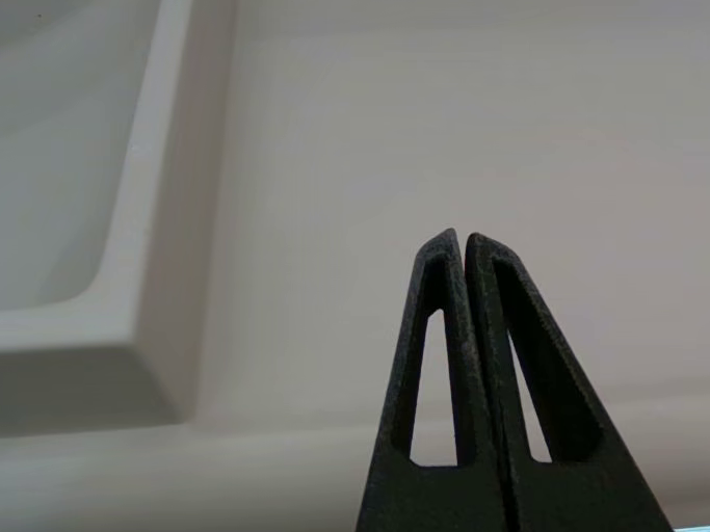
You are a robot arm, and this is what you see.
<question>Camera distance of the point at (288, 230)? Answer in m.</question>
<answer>Estimated at 0.300 metres.</answer>
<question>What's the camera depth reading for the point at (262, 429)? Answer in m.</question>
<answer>Close to 0.240 metres.</answer>
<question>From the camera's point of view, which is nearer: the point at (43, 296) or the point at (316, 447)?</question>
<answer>That would be the point at (316, 447).</answer>
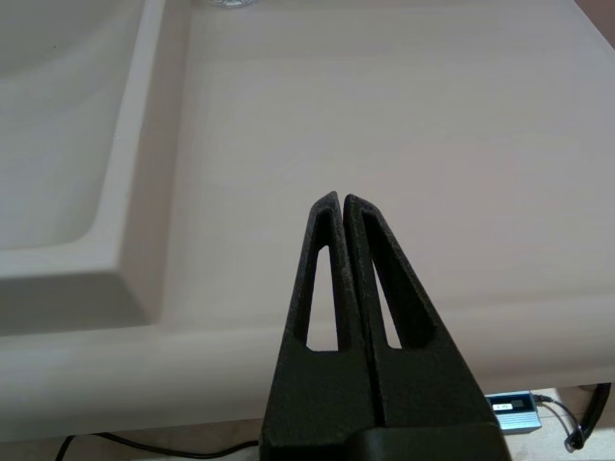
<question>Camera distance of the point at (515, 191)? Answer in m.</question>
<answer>Estimated at 0.292 metres.</answer>
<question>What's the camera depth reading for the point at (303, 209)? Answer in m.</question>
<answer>Close to 0.284 metres.</answer>
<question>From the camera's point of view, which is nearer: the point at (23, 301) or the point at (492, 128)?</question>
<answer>That would be the point at (23, 301).</answer>
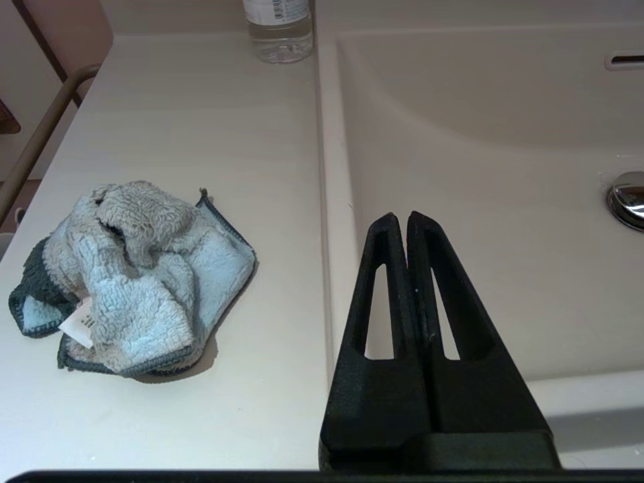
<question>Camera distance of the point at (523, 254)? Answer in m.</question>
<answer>Estimated at 0.337 metres.</answer>
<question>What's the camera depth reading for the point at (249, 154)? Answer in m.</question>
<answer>Close to 0.384 metres.</answer>
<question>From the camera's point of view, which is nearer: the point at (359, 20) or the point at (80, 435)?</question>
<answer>That would be the point at (80, 435).</answer>
